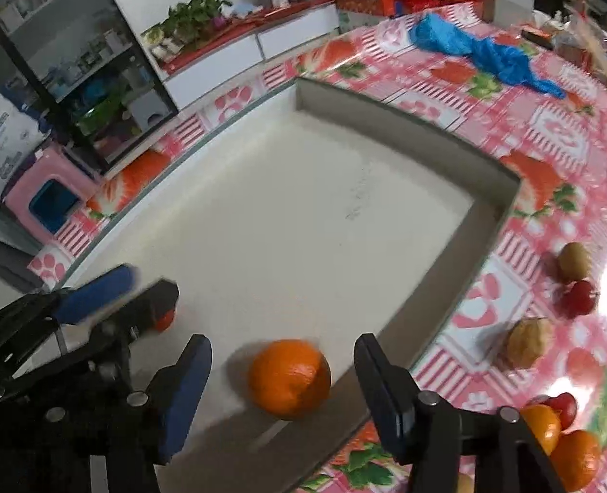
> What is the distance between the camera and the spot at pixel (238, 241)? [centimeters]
19.8cm
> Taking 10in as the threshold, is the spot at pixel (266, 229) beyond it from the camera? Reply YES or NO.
NO
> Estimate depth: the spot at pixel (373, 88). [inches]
10.9in
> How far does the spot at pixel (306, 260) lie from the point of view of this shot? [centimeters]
18.2cm
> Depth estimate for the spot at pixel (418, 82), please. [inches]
10.9in
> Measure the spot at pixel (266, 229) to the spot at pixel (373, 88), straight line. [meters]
0.201m
